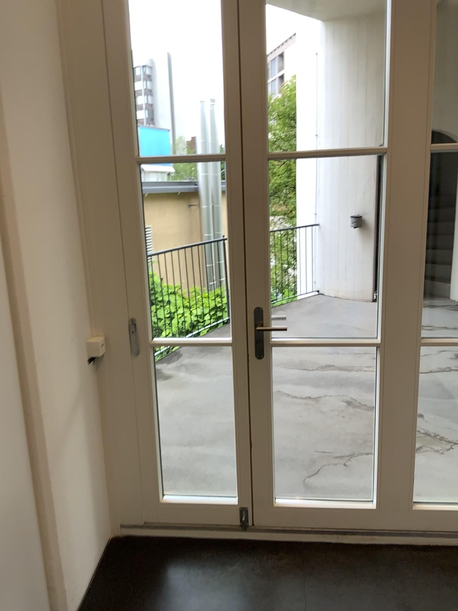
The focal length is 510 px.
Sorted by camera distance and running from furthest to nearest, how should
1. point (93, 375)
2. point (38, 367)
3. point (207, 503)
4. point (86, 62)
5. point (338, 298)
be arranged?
1. point (338, 298)
2. point (207, 503)
3. point (93, 375)
4. point (86, 62)
5. point (38, 367)

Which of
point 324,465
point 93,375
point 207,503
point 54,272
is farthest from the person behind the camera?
point 324,465

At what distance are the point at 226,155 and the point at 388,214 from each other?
687 mm

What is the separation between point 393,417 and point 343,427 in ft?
4.06

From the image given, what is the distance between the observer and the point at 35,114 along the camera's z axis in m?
1.73

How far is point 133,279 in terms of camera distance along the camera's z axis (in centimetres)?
218

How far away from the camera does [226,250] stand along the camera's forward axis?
2.12 metres

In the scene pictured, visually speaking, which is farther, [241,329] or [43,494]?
[241,329]

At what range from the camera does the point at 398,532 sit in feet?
7.57

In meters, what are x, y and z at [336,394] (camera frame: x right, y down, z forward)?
(0.83, 0.73, 3.88)

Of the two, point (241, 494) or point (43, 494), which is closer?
point (43, 494)

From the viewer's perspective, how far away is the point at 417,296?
209 cm

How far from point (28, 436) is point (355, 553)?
151 centimetres

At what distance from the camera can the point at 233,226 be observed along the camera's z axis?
208cm

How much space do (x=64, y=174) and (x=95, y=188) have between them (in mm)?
157

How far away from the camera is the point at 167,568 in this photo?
2.21 metres

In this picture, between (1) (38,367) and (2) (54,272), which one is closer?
(1) (38,367)

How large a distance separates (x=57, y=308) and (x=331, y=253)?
11.0 feet

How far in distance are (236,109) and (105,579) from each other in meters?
2.01

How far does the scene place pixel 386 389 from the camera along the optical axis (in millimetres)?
2170

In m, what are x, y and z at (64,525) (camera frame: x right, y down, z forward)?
(-0.62, 0.85, 1.91)

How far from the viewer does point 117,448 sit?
235 cm

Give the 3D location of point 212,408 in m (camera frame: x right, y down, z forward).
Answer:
(-0.11, 0.79, 3.70)
